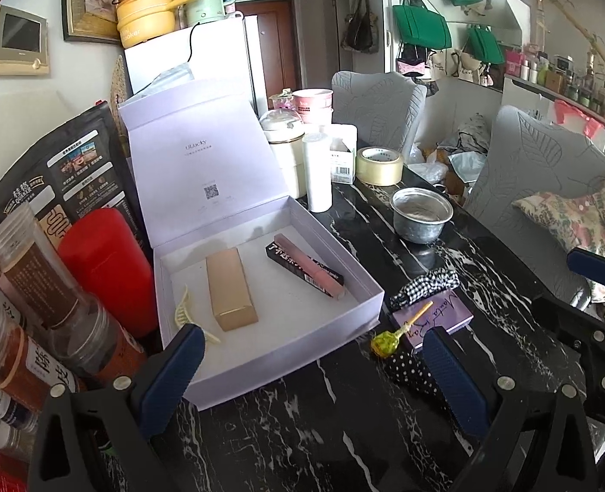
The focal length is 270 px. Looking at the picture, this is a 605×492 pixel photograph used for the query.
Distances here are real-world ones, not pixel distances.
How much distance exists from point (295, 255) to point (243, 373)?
16.6cm

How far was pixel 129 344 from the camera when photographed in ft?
0.74

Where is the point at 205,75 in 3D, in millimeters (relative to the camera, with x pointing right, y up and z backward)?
(-358, 621, -775)

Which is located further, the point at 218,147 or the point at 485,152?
the point at 485,152

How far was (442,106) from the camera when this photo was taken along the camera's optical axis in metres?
1.83

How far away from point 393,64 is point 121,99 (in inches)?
71.29

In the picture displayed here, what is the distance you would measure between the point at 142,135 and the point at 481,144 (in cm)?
204.6

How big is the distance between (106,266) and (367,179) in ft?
1.56

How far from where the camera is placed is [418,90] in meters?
0.51

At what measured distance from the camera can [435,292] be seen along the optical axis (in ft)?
0.96

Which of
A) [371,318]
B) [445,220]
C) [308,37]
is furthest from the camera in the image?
[308,37]

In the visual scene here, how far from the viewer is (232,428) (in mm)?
208

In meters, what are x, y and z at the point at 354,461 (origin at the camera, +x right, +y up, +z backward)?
(0.045, -0.193, -0.176)

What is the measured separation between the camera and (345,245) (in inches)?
15.40

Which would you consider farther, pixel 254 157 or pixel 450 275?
pixel 254 157

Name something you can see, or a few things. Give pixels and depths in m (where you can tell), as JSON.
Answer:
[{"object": "gold carton", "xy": [230, 289], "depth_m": 0.292}, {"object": "white cup", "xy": [319, 172], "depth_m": 0.415}, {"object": "red canister", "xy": [105, 268], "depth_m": 0.220}, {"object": "metal bowl", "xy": [420, 215]}, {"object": "tape roll", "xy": [378, 166], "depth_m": 0.492}, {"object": "black pack", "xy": [284, 261], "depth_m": 0.351}]

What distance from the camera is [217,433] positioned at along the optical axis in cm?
20.4

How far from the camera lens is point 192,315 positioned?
312 mm
